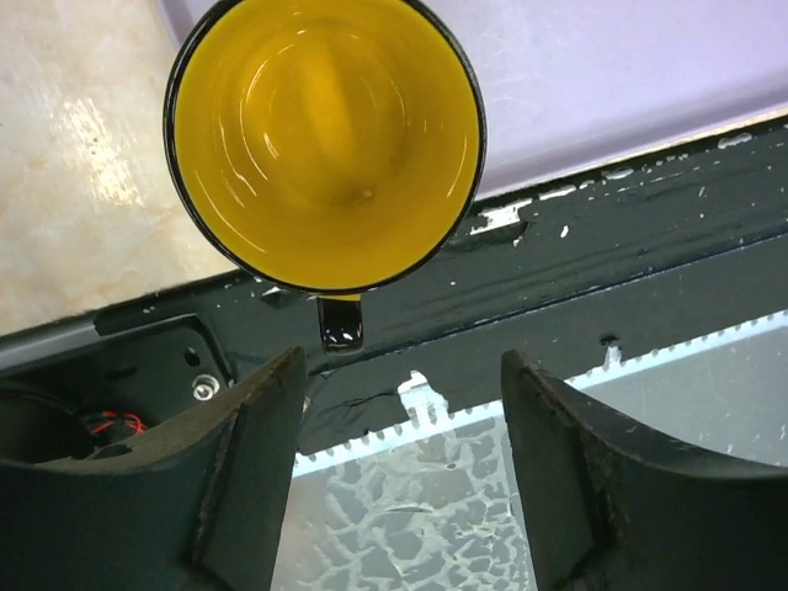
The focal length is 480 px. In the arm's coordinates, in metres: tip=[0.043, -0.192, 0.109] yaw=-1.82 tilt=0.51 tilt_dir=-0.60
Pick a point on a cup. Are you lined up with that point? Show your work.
Cup: at (326, 134)
Spot straight below the gripper: (368, 259)
Error right in the image ≈ -0.016 m
Error up in the image ≈ 0.060 m
Image right, in the arm's axes = (cos(yaw), sin(yaw)) = (cos(-1.82), sin(-1.82)) = (-0.247, -0.969)
Image up, in the arm's axes = (-sin(yaw), cos(yaw)) = (0.969, -0.247)
Move = error right × image right + error up × image up = -0.016 × (-0.247, -0.969) + 0.060 × (0.969, -0.247) = (0.062, 0.001) m
Target = tip + move = (0.043, -0.192) + (0.062, 0.001) = (0.105, -0.191) m
Length of the move = √(0.062² + 0.001²) = 0.062 m
Lined up (within 0.02 m)? 0.062 ≥ 0.02, so no
